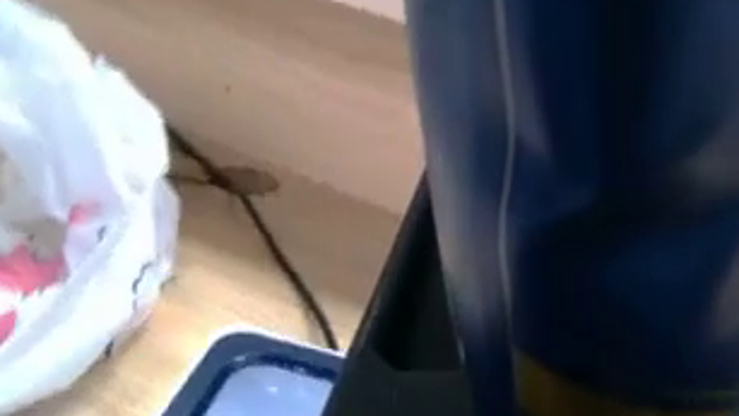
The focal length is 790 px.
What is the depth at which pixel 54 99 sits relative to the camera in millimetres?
444

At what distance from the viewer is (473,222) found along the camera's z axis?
0.195ft

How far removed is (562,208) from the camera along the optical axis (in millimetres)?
52

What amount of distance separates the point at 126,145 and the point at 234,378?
184 millimetres

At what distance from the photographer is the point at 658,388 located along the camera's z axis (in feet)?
0.192

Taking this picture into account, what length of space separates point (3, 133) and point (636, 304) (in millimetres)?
446

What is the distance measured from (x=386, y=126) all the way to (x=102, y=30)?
0.238 m

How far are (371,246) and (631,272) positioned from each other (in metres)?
0.475

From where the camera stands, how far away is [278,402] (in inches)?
10.96

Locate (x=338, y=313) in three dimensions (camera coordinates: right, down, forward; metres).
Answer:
(-0.014, 0.059, 0.451)

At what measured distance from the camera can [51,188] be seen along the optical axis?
44.6 centimetres

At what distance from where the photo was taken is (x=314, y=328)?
0.435m

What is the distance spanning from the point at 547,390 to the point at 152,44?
60.6 centimetres

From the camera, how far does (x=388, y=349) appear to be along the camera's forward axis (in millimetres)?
86

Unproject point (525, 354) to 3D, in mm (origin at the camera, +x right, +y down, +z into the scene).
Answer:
(12, 12, 61)

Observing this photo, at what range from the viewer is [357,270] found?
1.624ft

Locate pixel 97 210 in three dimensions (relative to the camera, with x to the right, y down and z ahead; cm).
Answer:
(-13.0, 0.1, 42.1)

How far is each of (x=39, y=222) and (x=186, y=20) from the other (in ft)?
0.702
